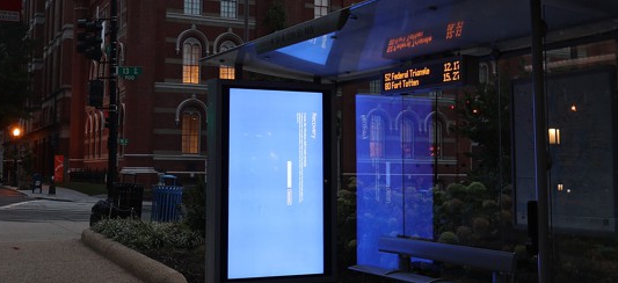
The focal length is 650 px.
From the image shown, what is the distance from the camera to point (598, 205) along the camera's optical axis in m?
4.91

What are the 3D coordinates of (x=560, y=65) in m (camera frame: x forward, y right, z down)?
(5.33, 2.01, -0.61)

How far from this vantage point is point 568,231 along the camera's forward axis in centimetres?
506

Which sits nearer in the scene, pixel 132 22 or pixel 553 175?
pixel 553 175

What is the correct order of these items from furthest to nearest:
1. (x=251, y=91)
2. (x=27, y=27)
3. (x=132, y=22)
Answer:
1. (x=27, y=27)
2. (x=132, y=22)
3. (x=251, y=91)

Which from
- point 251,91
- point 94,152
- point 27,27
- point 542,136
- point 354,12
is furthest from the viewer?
point 27,27

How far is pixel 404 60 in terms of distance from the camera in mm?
7559

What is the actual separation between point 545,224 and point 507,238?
2.60 metres

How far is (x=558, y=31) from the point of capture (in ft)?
17.6

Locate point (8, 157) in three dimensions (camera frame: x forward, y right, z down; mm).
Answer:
(59424, -27823, 1448)

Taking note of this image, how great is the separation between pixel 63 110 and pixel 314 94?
171 ft

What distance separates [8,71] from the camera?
54.4m

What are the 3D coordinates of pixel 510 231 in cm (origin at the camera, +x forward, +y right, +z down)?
(689, 211, 94)

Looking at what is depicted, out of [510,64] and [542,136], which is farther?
[510,64]

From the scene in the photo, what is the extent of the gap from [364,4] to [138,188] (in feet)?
36.1

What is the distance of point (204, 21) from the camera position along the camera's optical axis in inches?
1623

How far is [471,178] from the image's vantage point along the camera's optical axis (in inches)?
334

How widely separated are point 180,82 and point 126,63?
135 inches

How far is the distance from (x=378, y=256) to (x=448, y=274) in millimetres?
893

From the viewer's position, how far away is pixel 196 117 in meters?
41.1

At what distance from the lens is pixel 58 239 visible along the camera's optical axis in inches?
536

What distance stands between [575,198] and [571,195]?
0.14 ft

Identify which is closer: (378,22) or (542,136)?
(542,136)
